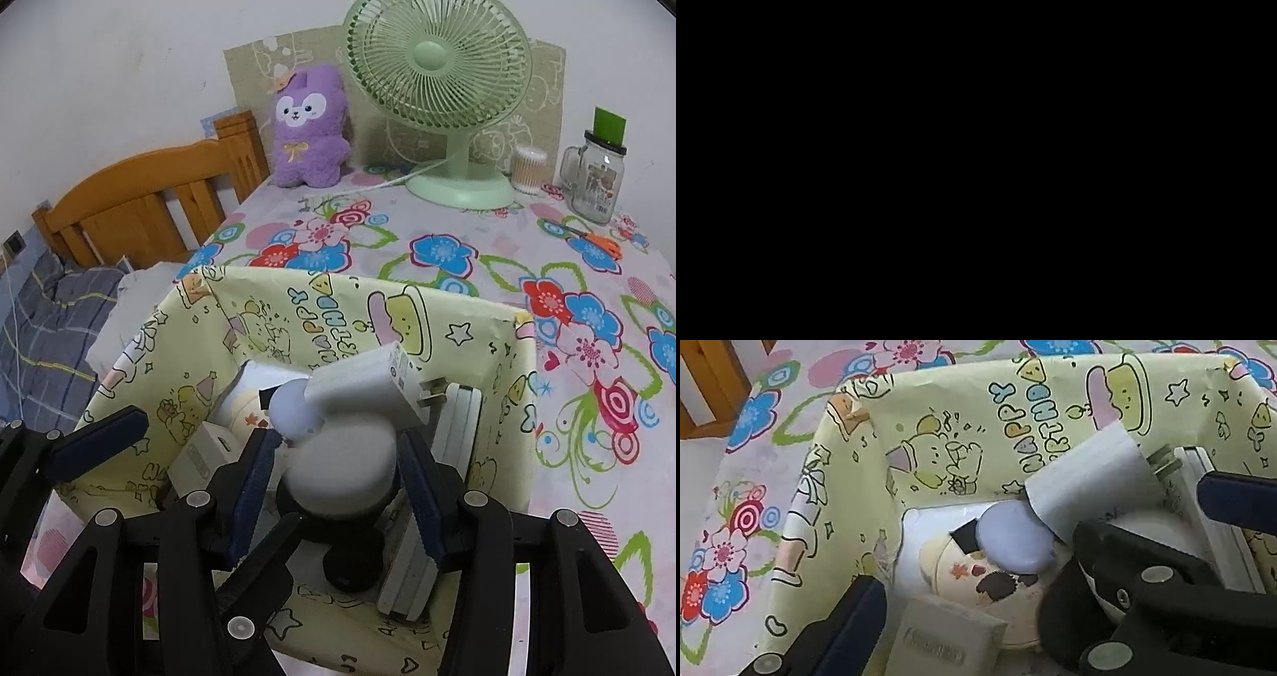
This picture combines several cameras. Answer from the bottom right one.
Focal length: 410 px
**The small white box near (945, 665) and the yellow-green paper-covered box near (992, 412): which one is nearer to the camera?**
the small white box

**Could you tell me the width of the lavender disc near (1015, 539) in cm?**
4.1 cm

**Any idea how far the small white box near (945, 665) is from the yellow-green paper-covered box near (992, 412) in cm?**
11.2 cm

